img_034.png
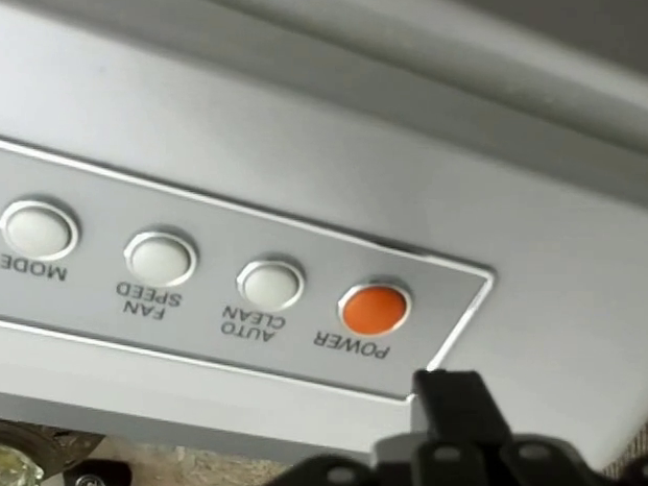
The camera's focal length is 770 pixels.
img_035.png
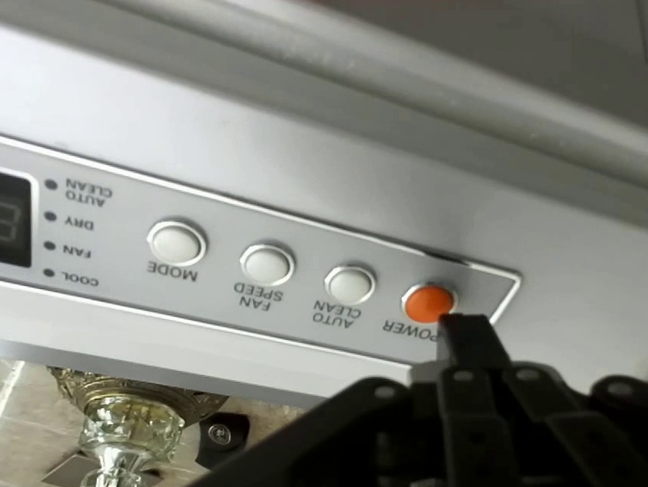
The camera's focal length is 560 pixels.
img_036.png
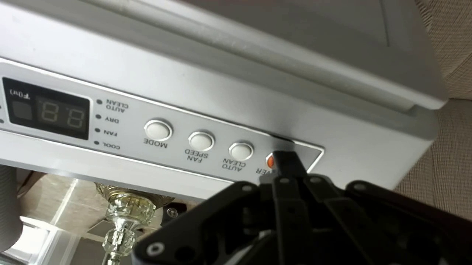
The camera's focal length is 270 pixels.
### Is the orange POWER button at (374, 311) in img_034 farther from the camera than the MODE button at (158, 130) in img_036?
Yes.

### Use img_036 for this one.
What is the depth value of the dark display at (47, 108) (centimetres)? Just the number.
14

